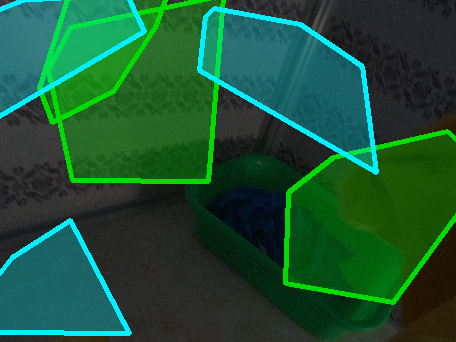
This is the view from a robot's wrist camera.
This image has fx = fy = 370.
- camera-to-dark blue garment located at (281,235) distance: 0.63 metres
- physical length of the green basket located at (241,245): 0.38 metres
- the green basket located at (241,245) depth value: 0.55 metres
